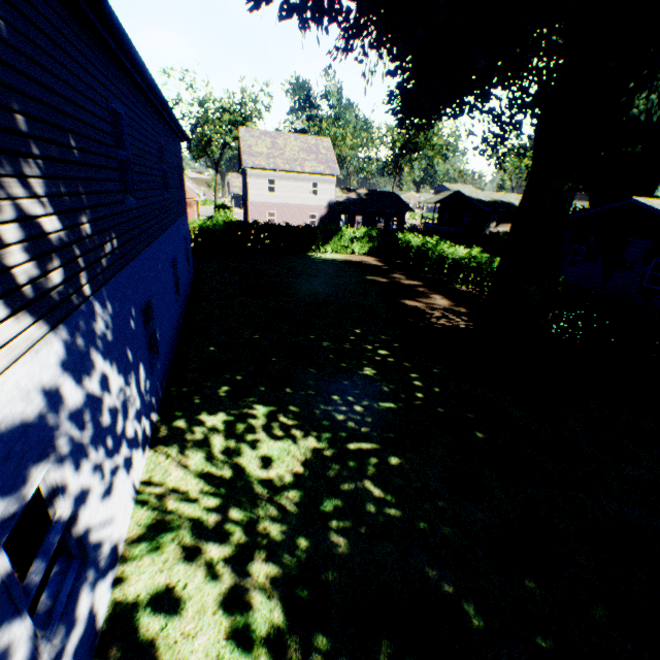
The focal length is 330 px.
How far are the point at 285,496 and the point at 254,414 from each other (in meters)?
2.45

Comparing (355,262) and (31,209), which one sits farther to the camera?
(355,262)

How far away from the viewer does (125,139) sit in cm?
623

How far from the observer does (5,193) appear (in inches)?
102

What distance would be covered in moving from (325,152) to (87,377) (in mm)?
42884

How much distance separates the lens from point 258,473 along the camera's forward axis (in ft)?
20.2

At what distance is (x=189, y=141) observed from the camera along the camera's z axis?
629 inches

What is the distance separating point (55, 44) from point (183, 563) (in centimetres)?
648

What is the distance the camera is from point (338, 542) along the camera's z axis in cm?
503

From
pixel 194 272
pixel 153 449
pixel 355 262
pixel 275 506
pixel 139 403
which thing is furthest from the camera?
pixel 355 262

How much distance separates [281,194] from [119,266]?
35.9 metres

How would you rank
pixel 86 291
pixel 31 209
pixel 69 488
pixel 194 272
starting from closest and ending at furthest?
pixel 31 209
pixel 69 488
pixel 86 291
pixel 194 272

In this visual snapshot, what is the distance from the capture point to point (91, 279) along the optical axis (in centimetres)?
416

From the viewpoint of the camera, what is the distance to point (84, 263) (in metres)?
3.97

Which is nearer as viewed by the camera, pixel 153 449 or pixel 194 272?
pixel 153 449

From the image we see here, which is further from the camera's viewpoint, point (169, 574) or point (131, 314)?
point (131, 314)

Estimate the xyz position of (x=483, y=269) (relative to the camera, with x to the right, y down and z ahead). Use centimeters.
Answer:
(830, -327, 1788)

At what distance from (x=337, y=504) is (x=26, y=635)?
158 inches

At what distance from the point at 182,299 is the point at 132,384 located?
7994 millimetres

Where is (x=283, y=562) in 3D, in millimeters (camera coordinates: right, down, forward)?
(-669, 3317, 4707)

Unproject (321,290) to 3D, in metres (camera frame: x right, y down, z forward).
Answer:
(-0.48, -2.17, 18.02)

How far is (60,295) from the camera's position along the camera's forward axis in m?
3.35

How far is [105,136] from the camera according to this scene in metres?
5.03
